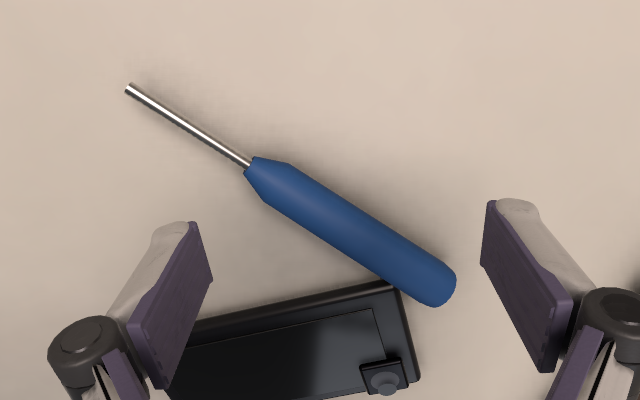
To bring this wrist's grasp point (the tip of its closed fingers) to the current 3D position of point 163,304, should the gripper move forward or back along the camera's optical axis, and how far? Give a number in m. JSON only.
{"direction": "back", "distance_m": 0.028}

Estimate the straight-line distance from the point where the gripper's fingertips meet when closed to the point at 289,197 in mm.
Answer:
63

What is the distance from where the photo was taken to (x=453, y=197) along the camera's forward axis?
8.69 inches

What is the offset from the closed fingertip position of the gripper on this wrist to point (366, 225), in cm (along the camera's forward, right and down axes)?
(7.0, 1.6, -0.2)

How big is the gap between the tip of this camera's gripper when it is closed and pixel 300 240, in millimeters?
100

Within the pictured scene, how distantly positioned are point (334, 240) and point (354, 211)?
0.017 meters

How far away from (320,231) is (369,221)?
25mm

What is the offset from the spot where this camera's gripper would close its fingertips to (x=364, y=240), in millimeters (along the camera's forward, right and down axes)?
(69, 15, 5)

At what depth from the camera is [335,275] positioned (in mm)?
246

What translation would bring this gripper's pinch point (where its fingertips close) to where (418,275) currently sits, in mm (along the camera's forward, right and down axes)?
(79, 43, 24)

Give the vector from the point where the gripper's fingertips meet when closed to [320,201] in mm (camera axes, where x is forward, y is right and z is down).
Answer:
(62, -7, -14)

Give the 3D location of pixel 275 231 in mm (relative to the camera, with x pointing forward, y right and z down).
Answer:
(230, -24, 17)

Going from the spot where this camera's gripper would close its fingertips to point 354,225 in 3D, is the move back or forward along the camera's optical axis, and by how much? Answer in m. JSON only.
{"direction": "forward", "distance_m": 0.067}

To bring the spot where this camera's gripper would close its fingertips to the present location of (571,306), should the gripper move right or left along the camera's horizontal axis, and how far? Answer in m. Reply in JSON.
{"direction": "right", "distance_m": 0.048}

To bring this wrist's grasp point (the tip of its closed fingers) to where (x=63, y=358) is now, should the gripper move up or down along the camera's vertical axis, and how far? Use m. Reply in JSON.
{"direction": "down", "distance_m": 0.019}

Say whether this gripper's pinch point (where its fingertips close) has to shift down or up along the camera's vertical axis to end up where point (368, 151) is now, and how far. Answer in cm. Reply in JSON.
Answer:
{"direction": "up", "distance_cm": 3.9}

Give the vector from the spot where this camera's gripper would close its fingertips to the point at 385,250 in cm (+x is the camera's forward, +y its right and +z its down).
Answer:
(7.3, 2.6, 1.0)

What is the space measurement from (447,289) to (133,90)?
7.00 inches

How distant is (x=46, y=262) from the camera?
239 mm

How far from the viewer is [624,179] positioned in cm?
21.6
